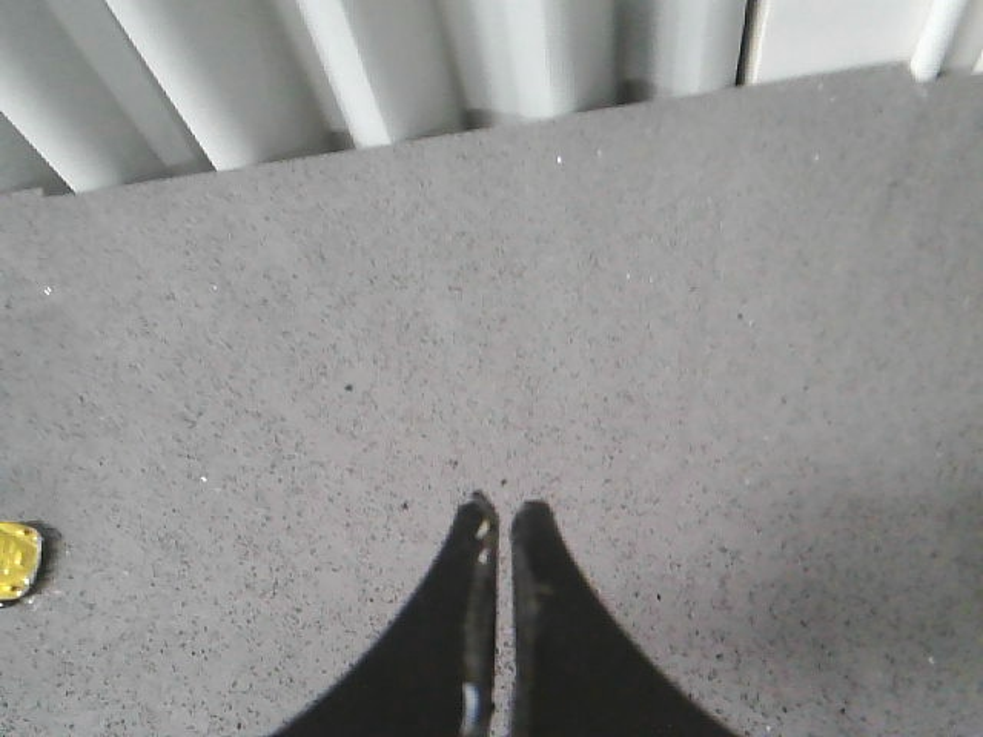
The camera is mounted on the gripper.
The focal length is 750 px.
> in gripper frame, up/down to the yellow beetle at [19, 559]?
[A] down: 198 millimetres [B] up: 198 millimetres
A
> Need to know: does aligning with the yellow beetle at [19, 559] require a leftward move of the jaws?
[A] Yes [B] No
A
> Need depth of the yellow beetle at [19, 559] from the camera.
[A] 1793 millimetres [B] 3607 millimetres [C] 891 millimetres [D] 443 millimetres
D
